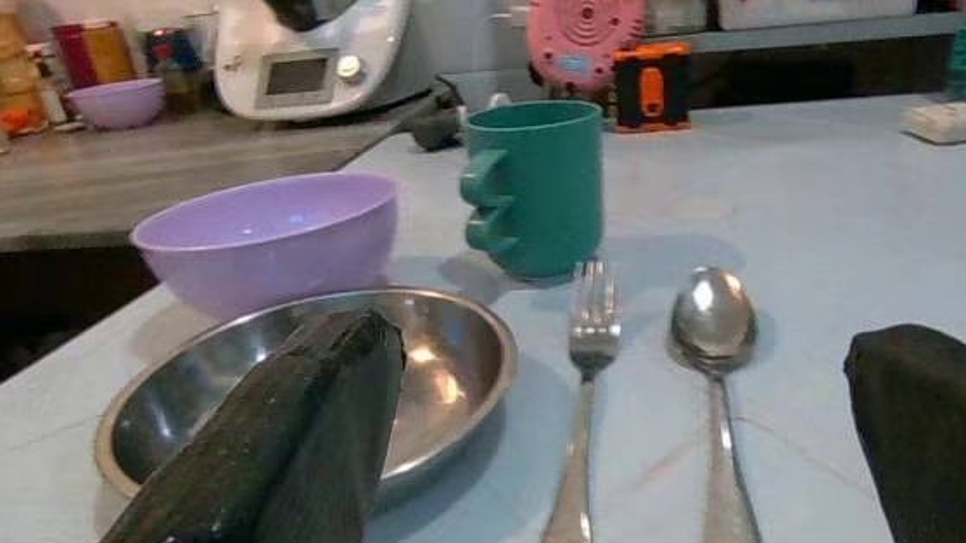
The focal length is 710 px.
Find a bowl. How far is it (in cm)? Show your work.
Location: (251, 248)
Endpoints: (152, 270), (396, 216)
Span in the image = √((396 - 152)² + (270 - 216)²) = 250 px
Physical span ≈ 12.4 cm
Depth = focal length · physical span / span in the image = 710 · 12.4 / 250 = 35.2 cm
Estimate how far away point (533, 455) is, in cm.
27.7
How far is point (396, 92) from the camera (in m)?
0.990
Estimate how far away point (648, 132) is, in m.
0.753
